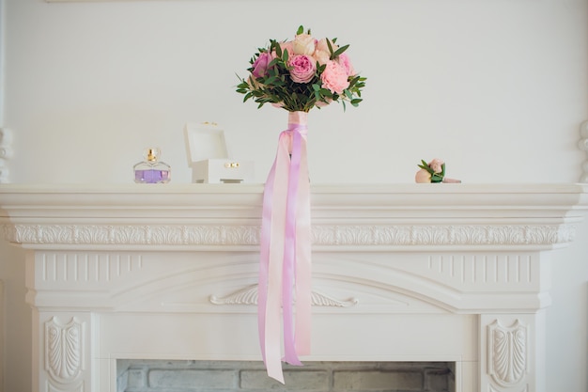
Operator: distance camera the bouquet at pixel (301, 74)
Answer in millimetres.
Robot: 1544 millimetres.
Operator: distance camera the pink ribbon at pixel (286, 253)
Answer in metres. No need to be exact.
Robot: 1.58 metres.
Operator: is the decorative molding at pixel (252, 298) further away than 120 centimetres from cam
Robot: Yes.
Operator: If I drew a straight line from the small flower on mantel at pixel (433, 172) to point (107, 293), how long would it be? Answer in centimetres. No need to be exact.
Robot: 76 centimetres.
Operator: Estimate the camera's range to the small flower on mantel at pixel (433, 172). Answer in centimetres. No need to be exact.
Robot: 167 centimetres.
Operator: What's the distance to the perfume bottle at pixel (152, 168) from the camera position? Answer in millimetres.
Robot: 1791 millimetres.
